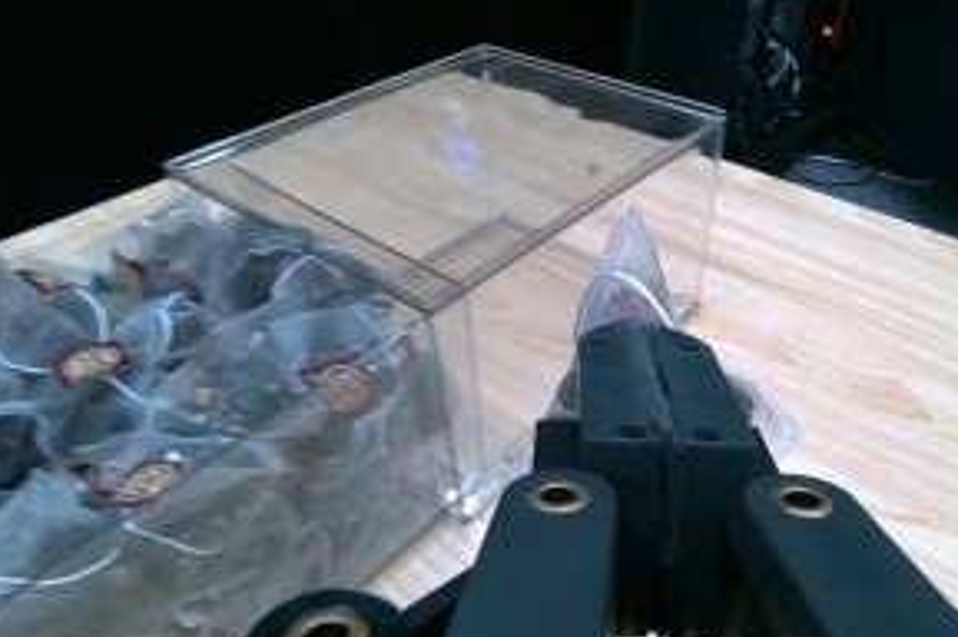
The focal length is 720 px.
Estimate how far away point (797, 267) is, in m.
0.434
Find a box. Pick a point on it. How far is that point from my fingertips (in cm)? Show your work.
Where the fingertips would meet: at (635, 403), depth ~ 11.2 cm
Box: at (445, 187), depth ~ 42.1 cm
Ahead = object depth - fingertip depth = 42.1 - 11.2 = 30.9 cm
Right of the fingertips ~ -8.6 cm
Down from the fingertips ~ -10.8 cm
Straight-line distance = sqrt(ahead**2 + right**2 + down**2) = sqrt(30.9**2 + (-8.6)**2 + (-10.8)**2) = 33.8 cm
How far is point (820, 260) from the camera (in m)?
0.438
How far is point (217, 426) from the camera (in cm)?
21.0
